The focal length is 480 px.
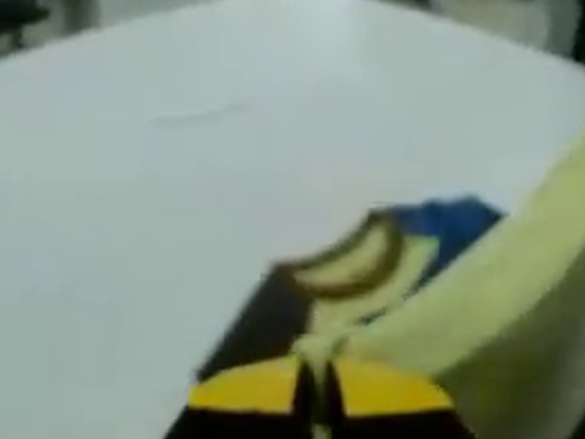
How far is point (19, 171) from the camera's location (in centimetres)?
55.1

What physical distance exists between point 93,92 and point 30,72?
9.08 inches

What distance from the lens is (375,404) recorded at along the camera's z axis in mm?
94

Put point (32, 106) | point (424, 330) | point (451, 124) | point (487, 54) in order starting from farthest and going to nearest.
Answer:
1. point (487, 54)
2. point (32, 106)
3. point (451, 124)
4. point (424, 330)

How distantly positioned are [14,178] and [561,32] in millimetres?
2471

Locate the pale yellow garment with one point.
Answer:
(530, 274)

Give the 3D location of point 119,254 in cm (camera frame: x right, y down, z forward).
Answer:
(-16.6, 3.6, 44.0)

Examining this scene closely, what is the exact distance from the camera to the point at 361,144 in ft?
1.918

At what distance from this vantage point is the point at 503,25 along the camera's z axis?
127.57 inches

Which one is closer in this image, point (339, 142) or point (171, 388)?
point (171, 388)

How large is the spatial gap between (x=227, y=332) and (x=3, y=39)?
10.557ft

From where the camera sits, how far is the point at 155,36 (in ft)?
3.120

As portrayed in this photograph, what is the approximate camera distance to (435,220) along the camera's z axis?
1.510ft

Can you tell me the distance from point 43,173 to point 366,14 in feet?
2.719

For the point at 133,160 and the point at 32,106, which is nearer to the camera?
the point at 133,160

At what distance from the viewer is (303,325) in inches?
14.48

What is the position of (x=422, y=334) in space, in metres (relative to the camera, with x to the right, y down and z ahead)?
(0.040, 0.036, 0.141)

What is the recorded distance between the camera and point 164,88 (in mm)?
732
